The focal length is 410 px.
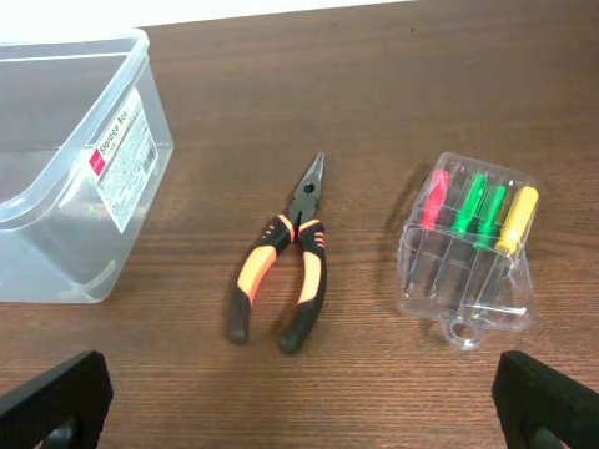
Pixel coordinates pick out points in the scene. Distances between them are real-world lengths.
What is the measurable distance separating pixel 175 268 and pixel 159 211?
2.42 inches

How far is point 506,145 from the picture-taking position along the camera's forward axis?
329 millimetres

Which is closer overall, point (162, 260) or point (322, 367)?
point (322, 367)

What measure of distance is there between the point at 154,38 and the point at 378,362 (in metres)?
0.508

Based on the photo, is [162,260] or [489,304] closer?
[489,304]

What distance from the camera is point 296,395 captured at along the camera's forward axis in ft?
0.705

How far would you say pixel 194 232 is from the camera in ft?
0.978

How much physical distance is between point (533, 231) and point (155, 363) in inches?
10.02

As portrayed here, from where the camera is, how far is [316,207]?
11.46 inches

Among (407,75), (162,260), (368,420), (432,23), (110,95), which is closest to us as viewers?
(368,420)

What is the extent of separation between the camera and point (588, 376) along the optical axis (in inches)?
8.16

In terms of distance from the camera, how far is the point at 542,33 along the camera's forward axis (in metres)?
0.444

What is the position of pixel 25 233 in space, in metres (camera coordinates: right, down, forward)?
(-0.136, 0.005, 0.199)

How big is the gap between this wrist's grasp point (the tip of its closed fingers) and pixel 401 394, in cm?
13.8

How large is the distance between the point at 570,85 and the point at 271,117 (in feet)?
0.925

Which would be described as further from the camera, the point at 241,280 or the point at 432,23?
the point at 432,23

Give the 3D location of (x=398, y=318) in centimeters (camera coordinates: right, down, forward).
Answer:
(5.8, 5.5, 23.8)

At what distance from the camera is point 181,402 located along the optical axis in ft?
0.715

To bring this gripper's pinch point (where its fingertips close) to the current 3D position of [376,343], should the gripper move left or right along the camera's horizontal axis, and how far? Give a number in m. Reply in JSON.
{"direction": "right", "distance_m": 0.044}

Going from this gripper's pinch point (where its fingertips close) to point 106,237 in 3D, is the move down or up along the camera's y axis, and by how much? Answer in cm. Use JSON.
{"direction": "up", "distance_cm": 2.6}

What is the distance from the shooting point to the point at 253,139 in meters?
0.365

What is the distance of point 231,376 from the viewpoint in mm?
225

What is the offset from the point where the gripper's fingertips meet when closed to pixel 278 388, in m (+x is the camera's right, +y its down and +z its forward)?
(-0.010, 0.054, 0.123)

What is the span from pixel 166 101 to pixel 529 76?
0.365 metres

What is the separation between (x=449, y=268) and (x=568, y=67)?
283 millimetres

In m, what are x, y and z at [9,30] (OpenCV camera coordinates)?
(-0.416, -0.278, 0.571)

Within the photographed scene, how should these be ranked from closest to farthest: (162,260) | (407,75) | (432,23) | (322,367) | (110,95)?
(322,367), (110,95), (162,260), (407,75), (432,23)
